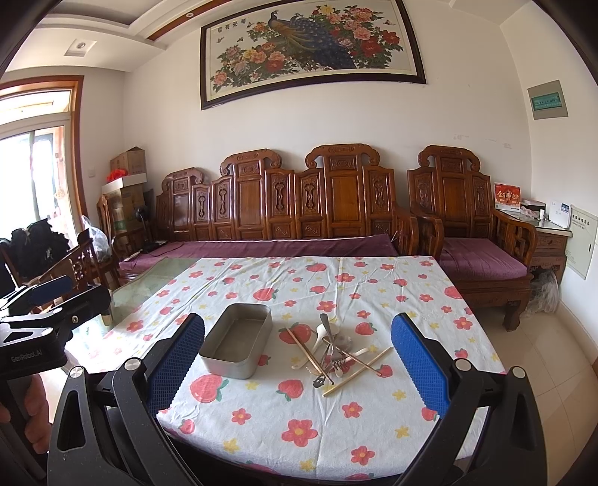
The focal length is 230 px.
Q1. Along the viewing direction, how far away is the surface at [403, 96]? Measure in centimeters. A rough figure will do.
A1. About 125 cm from the camera.

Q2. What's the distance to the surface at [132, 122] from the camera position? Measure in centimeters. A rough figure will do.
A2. I'd say 178 cm.

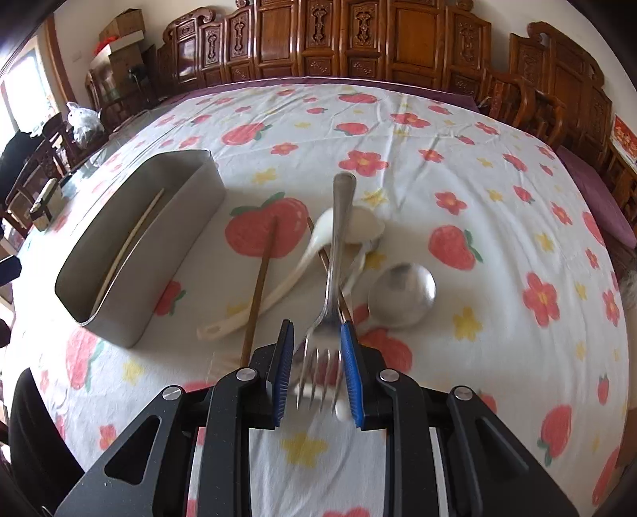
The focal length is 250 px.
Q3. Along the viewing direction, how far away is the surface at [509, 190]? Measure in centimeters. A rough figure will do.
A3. About 24 cm from the camera.

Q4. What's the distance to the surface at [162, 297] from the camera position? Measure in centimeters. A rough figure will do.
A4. I'd say 19 cm.

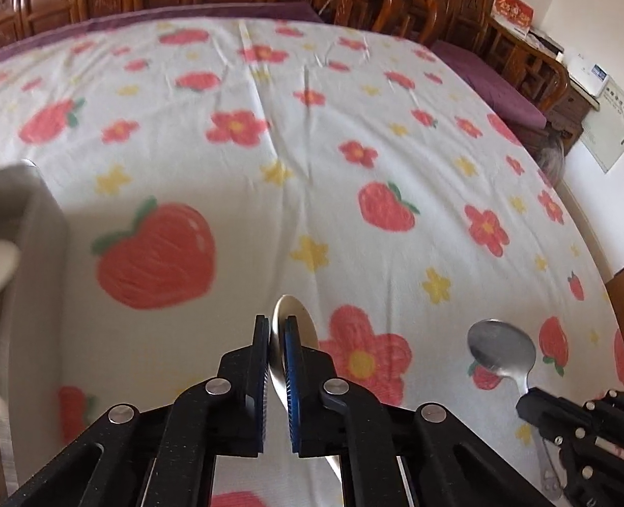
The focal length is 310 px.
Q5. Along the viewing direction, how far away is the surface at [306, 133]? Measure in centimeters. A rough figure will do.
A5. About 27 cm from the camera.

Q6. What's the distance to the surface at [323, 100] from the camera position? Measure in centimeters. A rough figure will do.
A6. I'd say 31 cm.

